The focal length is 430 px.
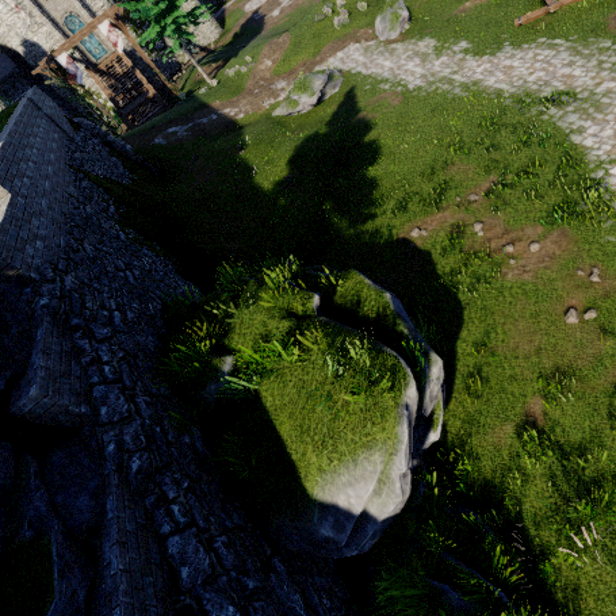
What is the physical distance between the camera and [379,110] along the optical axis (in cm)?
1906

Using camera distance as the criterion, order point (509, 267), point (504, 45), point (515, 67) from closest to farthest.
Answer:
point (509, 267)
point (515, 67)
point (504, 45)

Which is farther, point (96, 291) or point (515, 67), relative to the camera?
point (515, 67)

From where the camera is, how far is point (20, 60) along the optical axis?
40.6 meters

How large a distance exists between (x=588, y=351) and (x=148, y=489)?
28.4 ft

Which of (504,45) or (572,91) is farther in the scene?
(504,45)

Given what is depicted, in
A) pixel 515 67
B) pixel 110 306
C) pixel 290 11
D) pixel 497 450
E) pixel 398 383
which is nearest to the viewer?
pixel 398 383

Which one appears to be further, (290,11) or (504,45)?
(290,11)

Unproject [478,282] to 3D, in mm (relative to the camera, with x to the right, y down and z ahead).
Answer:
(4544, -692, 11081)

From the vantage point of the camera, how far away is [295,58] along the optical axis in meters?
28.5

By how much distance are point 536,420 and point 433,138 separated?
11.3 m

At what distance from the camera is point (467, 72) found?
17124 mm

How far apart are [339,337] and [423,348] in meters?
1.65

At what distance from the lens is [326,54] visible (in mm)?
26286

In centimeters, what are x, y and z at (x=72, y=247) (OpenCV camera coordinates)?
(-573, -154, 1111)

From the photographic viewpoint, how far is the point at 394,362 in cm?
725

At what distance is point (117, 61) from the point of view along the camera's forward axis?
40345mm

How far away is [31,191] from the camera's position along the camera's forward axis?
11533 mm

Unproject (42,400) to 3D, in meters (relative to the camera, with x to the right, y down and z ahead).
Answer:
(-3.84, 1.32, 6.79)

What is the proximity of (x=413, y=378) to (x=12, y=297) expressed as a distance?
23.9 feet

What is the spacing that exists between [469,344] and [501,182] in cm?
570

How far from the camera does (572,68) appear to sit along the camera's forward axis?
13.9 meters

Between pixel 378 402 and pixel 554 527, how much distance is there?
3821mm
